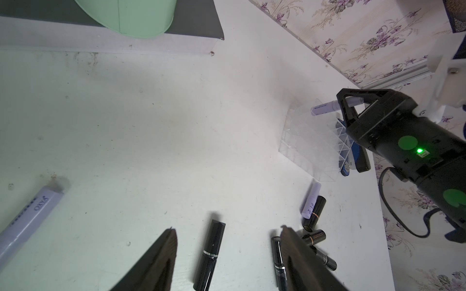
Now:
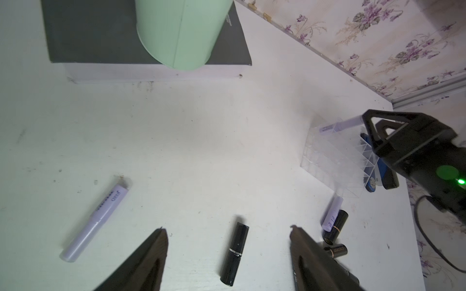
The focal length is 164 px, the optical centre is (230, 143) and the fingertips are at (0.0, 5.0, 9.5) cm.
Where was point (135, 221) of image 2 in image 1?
[76, 232]
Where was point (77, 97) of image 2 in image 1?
out of view
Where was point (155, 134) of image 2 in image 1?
[102, 120]
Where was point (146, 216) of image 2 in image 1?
[92, 224]
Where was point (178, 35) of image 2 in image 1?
out of view
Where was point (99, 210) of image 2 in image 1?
[14, 224]
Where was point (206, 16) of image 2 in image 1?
out of view
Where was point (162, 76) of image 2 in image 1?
[110, 47]
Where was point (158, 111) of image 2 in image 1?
[106, 91]
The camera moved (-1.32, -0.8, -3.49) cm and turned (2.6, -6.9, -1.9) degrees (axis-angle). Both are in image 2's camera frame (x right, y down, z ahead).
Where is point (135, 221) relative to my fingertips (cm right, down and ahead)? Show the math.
Same point in image 1: (76, 232)
Lens distortion: small
Without the rotation = (76, 232) rotated by (-2.6, 6.9, 1.9) degrees = (104, 228)
Shift in x = 104 - 135 = -31 px
Pixels from centre = 104 - 230 = -126 px
Depth = (focal length · move right - pixels from centre · move ahead) / shift = (164 · (-1.32) - (-126) · (-3.49)) / (-31) = (-216.48 - 439.74) / (-31) = -656.22 / (-31) = 21.2 cm
Right of the camera ≈ -12.3 cm
Down from the camera ≈ 9.5 cm
Offset = (right, down, depth) - fingertips = (-12.3, 9.5, 21.2) - (0.0, 5.0, 9.5) = (-12.3, 4.5, 11.7) cm
Would closing now pinch that exact spot? no
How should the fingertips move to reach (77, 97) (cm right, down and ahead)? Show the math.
Same point in image 1: out of view, so can't triangulate
Estimated depth ≈ 21.1 cm
Right of the camera ≈ -19.7 cm
Down from the camera ≈ -5.6 cm
Offset = (right, down, depth) - fingertips = (-19.7, -5.6, 21.1) - (0.0, 5.0, 9.5) = (-19.7, -10.6, 11.6) cm
Would closing now pinch that exact spot? no
